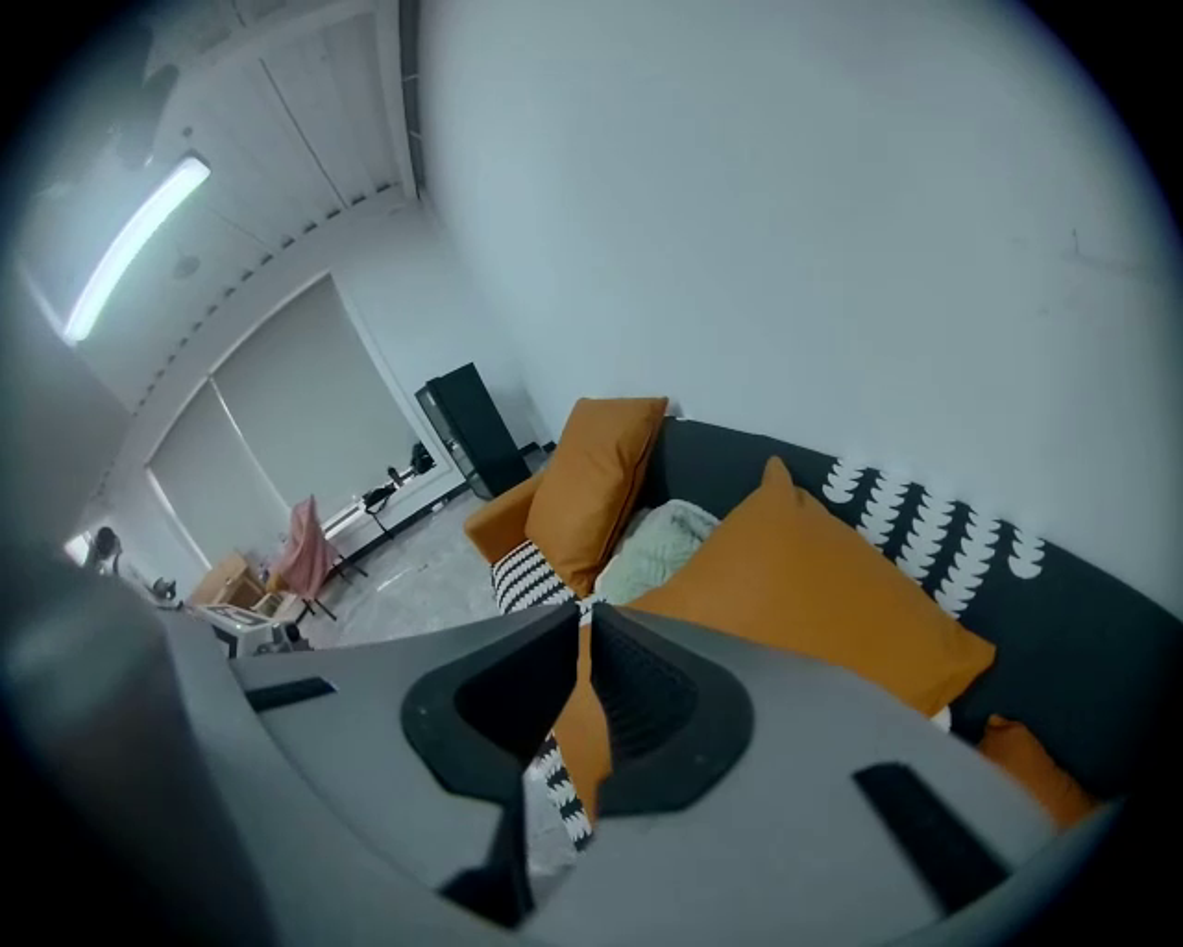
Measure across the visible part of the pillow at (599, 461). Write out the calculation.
True size ~ 47.9 cm
Opposite edges: (554, 570), (625, 401)
Size in the image = sqrt((625 - 554)**2 + (570 - 401)**2) = 183 px
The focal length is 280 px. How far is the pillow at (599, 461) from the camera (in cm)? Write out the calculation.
Depth = focal length * true size / size in the image = 280 * 47.9 / 183 = 73.3 cm
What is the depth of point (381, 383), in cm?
224.0
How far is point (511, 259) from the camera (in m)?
1.06
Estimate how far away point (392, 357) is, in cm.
209.9
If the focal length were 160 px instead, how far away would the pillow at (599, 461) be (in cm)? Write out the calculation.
Depth = focal length * true size / size in the image = 160 * 47.9 / 183 = 41.9 cm
